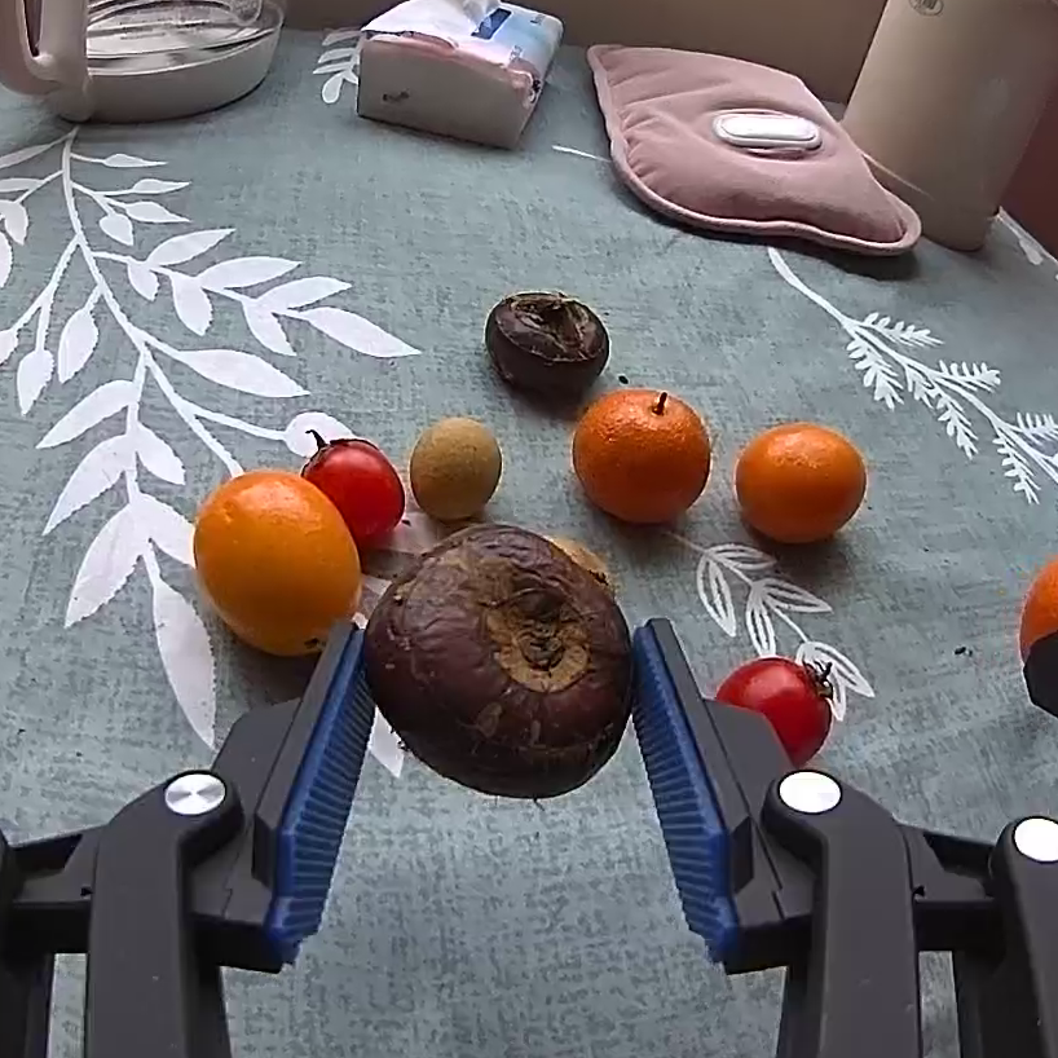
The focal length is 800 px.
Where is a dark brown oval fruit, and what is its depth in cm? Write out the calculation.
Position in the image: (498, 656)
Edge pixels: (410, 573), (601, 764)
Size in pixels = √((601 - 410)² + (764 - 573)²) = 270 px
Actual size ≈ 3.9 cm
Depth = focal length · actual size / size in pixels = 800 · 3.9 / 270 = 11.6 cm
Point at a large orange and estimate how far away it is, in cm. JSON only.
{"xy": [276, 556], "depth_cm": 16.8}
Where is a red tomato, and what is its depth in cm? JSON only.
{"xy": [779, 691], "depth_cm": 17.1}
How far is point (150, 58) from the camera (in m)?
0.36
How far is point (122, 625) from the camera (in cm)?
17.8
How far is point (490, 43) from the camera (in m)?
0.39
